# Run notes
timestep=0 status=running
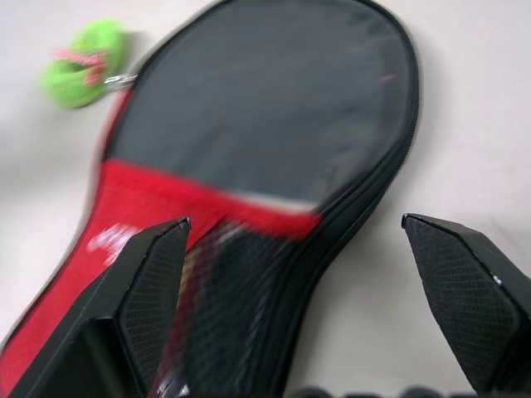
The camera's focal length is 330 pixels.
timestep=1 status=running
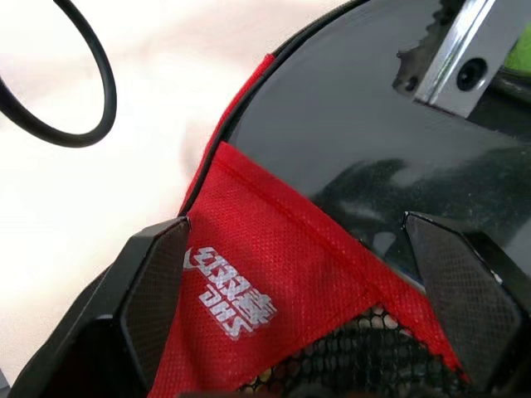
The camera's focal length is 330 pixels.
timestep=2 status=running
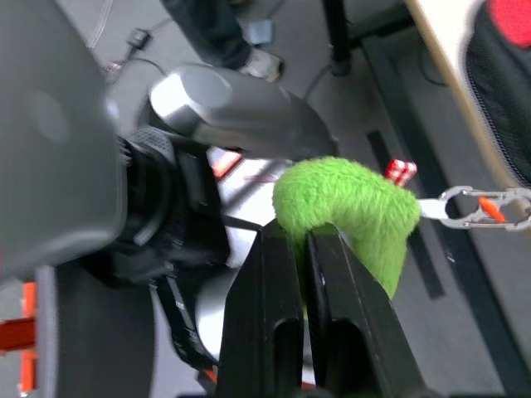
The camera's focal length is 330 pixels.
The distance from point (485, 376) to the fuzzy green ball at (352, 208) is 92 cm.
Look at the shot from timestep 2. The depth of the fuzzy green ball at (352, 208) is 9 cm.
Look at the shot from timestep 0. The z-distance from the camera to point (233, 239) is 14 cm.
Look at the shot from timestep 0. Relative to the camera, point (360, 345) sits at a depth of 12 cm.
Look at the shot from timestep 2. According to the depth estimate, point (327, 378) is 7 cm from the camera.
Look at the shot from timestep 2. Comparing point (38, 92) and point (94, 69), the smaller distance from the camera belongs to point (38, 92).
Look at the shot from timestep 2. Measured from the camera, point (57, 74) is 11 cm away.
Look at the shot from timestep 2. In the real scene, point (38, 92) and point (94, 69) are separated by 3 cm, point to point.
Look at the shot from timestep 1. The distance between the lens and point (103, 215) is 14 cm.
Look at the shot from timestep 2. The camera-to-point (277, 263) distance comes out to 7 cm.
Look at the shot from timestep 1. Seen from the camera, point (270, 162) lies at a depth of 12 cm.
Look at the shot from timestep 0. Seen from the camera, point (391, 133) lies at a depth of 16 cm.
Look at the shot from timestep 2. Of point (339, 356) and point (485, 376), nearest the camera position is point (339, 356).
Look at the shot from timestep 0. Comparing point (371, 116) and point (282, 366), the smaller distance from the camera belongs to point (282, 366).
